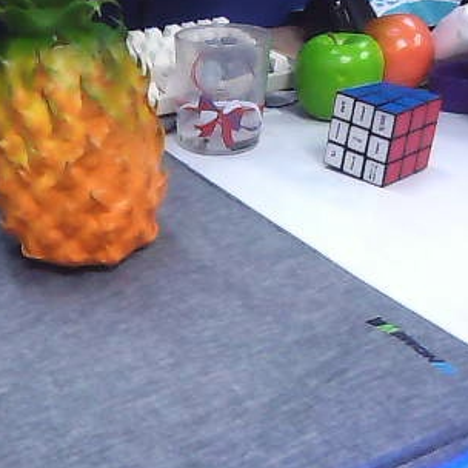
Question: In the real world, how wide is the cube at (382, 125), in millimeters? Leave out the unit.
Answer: 78

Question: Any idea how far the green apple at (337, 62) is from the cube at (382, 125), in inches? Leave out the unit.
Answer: 5.6

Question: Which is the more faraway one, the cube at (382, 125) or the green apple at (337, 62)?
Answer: green apple

